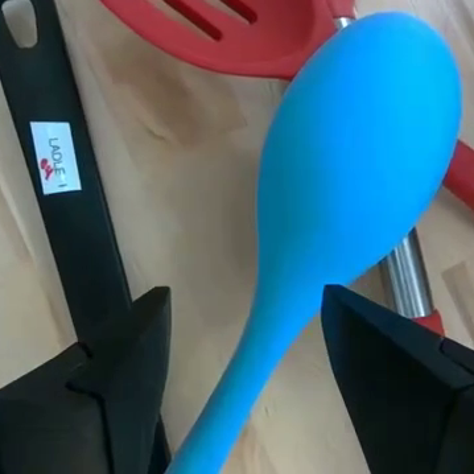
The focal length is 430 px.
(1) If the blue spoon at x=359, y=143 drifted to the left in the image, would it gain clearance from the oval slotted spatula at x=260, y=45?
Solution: No.
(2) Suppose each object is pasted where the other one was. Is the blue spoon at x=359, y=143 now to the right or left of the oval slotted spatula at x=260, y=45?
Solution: Left.
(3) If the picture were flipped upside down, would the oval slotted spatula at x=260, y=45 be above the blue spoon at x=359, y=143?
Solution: No.
